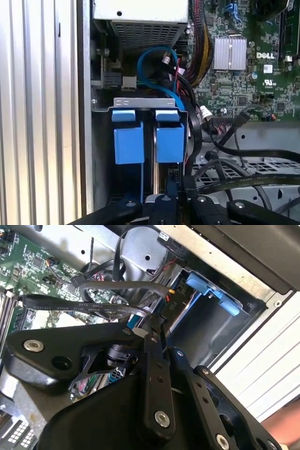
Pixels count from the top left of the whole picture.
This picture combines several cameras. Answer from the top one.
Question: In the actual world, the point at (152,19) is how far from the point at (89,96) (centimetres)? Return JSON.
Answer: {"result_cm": 6.5}

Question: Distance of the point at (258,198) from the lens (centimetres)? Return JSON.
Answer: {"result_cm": 22.9}

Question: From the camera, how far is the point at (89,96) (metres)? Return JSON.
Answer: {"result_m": 0.144}

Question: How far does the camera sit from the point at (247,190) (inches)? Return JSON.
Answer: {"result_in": 9.0}

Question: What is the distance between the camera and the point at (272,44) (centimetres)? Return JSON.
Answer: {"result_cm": 29.4}

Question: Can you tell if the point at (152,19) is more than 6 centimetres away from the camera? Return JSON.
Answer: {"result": true}

